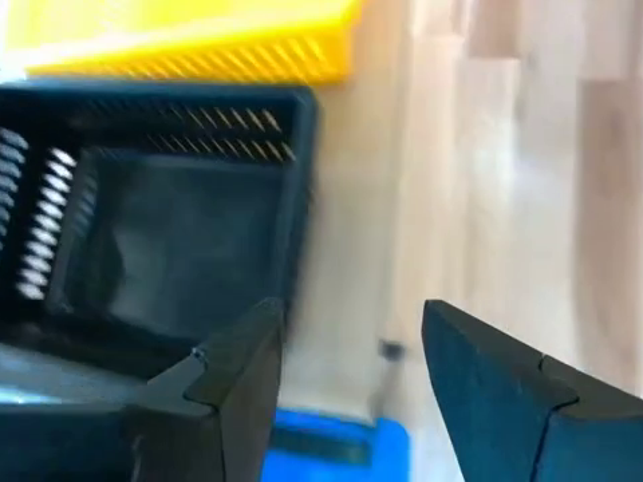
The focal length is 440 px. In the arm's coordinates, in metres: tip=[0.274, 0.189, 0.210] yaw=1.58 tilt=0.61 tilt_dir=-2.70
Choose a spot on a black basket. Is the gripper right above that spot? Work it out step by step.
Black basket: at (125, 228)
Where the gripper would land: (422, 327)
Offset right in the image ≈ -0.146 m
Offset up in the image ≈ 0.053 m
Image right, in the arm's axes = (cos(yaw), sin(yaw)) = (cos(1.58), sin(1.58)) = (-0.009, 1.000)
Image up, in the arm's axes = (-sin(yaw), cos(yaw)) = (-1.000, -0.009)
Move = offset right × image right + offset up × image up = -0.146 × (-0.009, 1.000) + 0.053 × (-1.000, -0.009) = (-0.052, -0.146) m
Target = tip + move = (0.274, 0.189) + (-0.052, -0.146) = (0.222, 0.043) m
Length of the move = √((-0.052)² + (-0.146)²) = 0.155 m
Lined up (within 0.02 m)? 0.155 ≥ 0.02, so no
